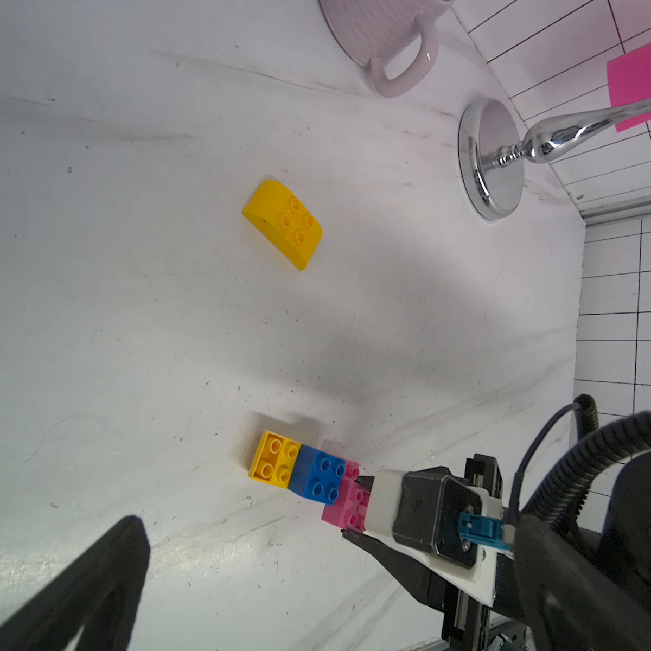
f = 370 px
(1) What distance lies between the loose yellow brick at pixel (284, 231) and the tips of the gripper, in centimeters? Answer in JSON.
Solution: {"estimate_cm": 21.7}
